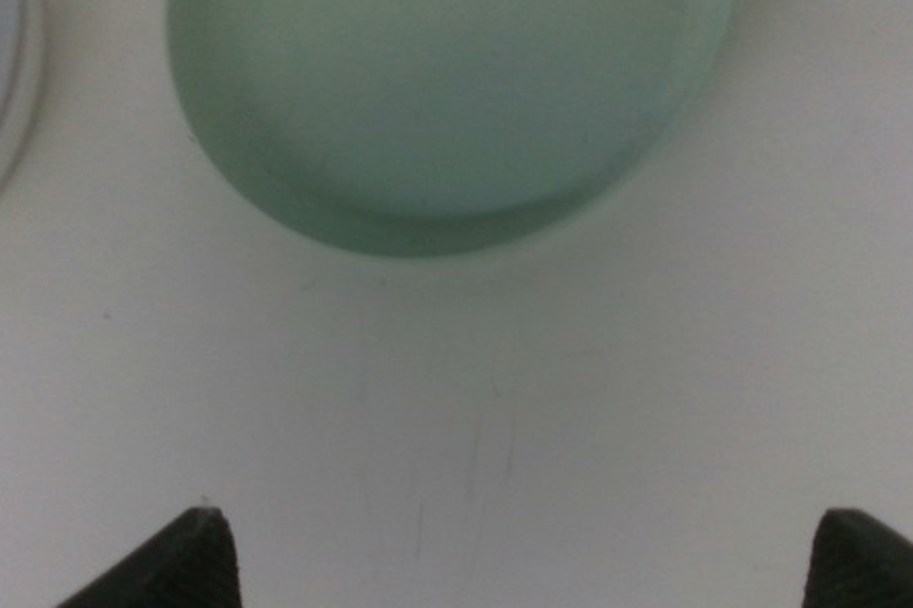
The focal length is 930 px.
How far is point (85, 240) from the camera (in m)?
0.323
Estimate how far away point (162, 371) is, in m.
0.308
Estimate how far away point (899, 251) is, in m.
0.261
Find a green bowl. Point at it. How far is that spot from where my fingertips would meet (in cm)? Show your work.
Where the fingertips would meet: pixel (512, 590), depth ≈ 11.9 cm
Green bowl: pixel (424, 98), depth ≈ 30.3 cm
Forward = object depth - fingertip depth = 30.3 - 11.9 = 18.4 cm
Right of the fingertips ≈ -1.7 cm
Down from the fingertips ≈ -11.0 cm
Straight-line distance = √(forward² + right² + down²) = √(18.4² + (-1.7)² + (-11.0)²) = 21.5 cm
